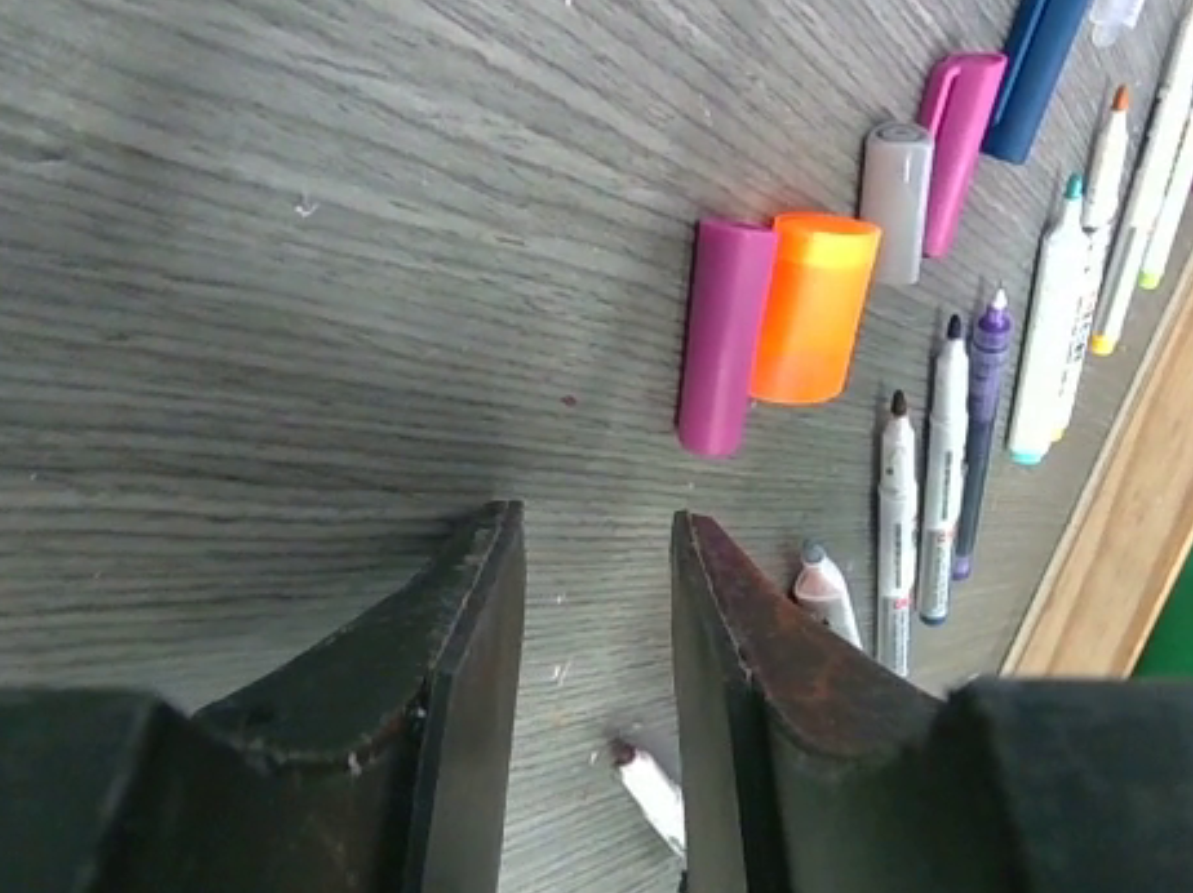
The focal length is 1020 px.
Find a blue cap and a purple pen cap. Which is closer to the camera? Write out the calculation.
Blue cap: pixel (1057, 1), depth ≈ 21.7 cm
Purple pen cap: pixel (729, 251), depth ≈ 15.6 cm
Depths: 15.6 < 21.7
Closer to the camera: purple pen cap
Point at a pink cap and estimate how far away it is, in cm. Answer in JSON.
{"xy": [964, 83], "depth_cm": 19.7}
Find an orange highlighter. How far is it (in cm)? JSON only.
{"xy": [827, 251], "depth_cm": 16.8}
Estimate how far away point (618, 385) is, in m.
0.160
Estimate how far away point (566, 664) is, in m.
0.182
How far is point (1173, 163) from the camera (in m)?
0.364
